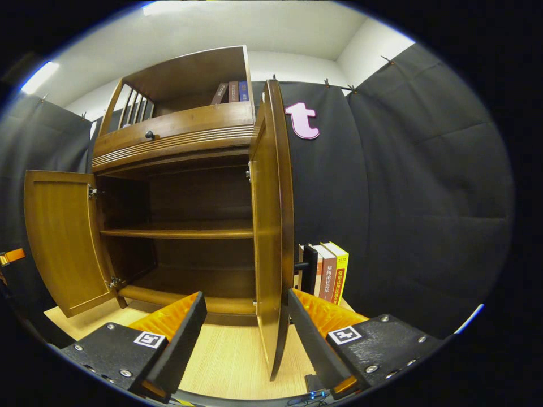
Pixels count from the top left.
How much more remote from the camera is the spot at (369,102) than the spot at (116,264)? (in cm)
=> Approx. 41.7 cm
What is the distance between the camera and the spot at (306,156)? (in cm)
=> Approx. 102.3 cm
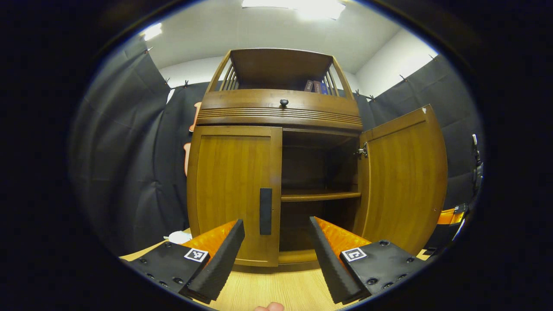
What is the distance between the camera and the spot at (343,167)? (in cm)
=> Approx. 54.0 cm
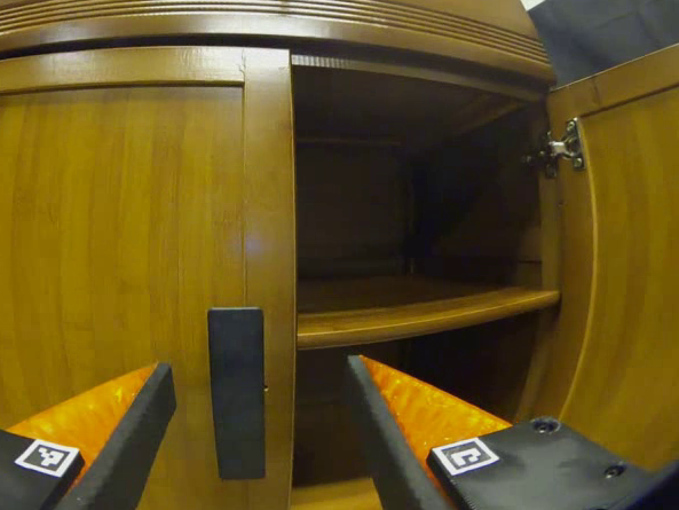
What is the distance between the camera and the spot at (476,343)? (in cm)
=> Approx. 46.9 cm
